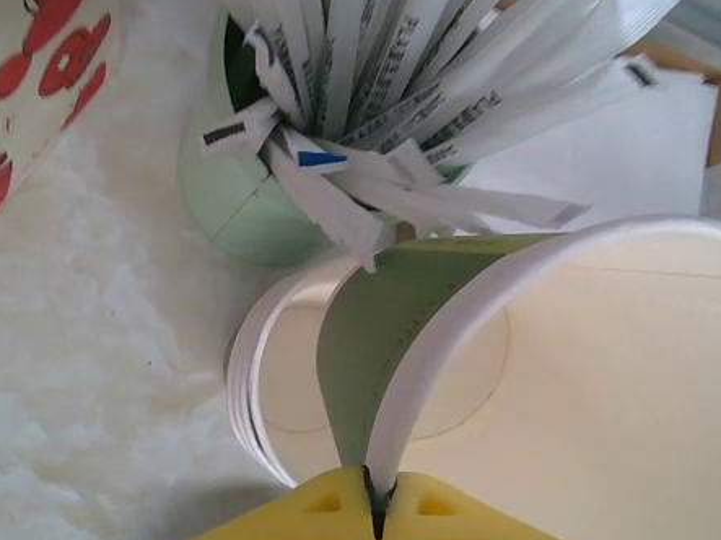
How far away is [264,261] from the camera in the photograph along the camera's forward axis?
1.145 ft

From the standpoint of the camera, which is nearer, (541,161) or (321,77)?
(321,77)

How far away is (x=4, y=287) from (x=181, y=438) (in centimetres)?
11.6

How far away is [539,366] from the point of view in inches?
7.03

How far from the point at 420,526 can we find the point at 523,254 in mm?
37

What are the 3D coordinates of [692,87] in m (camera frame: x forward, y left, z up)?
(0.421, -0.222, 0.122)

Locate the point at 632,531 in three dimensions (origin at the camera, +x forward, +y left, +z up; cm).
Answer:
(13.7, -5.9, -5.7)

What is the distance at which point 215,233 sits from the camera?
0.331m

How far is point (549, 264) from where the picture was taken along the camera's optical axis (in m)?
0.084

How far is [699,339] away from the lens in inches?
4.98

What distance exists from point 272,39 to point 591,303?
116 mm

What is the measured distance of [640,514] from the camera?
138 mm

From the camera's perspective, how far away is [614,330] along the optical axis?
0.149 metres

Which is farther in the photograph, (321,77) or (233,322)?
(233,322)

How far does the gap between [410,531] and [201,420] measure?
11.38 inches

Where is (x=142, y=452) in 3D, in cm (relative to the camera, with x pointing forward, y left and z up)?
(33.1, 11.2, -9.5)

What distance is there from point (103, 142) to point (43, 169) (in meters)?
0.033

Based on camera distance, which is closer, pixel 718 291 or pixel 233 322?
pixel 718 291

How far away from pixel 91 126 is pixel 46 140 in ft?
0.119

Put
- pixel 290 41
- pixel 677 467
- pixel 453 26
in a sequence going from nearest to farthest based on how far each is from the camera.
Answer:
pixel 677 467
pixel 290 41
pixel 453 26

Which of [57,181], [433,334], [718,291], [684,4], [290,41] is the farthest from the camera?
[684,4]

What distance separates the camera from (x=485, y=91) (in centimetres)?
21.5

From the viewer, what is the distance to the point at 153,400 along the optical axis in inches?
13.23
